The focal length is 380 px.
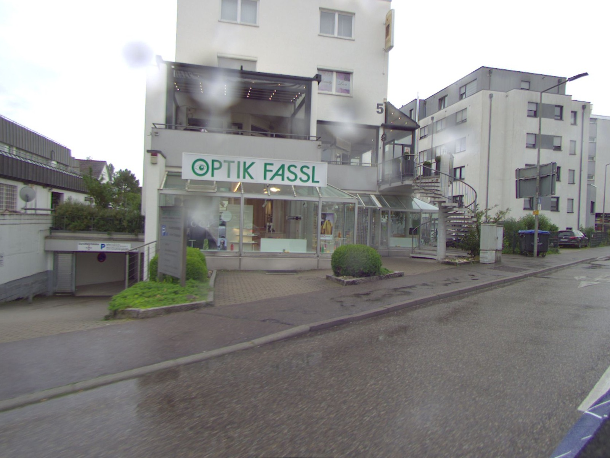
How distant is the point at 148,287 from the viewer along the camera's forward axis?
6803 mm

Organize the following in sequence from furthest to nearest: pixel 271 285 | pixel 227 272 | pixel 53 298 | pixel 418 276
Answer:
pixel 53 298, pixel 227 272, pixel 418 276, pixel 271 285

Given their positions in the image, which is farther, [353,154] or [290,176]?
[353,154]

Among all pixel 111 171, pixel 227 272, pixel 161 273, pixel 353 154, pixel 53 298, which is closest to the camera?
pixel 161 273

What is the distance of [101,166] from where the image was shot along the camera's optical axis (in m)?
65.4

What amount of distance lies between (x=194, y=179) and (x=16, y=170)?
1877cm

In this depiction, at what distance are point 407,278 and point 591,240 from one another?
31818 mm

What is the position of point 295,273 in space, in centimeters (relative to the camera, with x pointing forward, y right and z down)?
(1215, -31, 137)

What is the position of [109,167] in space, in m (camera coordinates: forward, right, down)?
(78.17, -41.15, -12.42)

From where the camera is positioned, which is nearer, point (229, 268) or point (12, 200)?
point (229, 268)

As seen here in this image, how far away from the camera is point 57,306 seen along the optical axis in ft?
45.5

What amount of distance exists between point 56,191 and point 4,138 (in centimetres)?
653

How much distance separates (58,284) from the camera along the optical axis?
62.6 feet

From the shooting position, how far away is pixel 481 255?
15.2m

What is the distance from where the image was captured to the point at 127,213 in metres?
19.9

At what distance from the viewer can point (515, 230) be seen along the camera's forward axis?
22.2 metres

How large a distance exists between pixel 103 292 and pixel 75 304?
20.2 feet

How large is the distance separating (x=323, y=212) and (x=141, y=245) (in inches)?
325

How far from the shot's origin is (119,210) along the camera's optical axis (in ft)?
65.7

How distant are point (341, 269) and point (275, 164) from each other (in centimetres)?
455

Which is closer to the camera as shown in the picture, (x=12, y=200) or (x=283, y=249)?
(x=283, y=249)

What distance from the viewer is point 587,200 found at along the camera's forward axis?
39.0 meters

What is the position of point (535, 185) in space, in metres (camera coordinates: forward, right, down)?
(19.99, 11.93, -2.19)
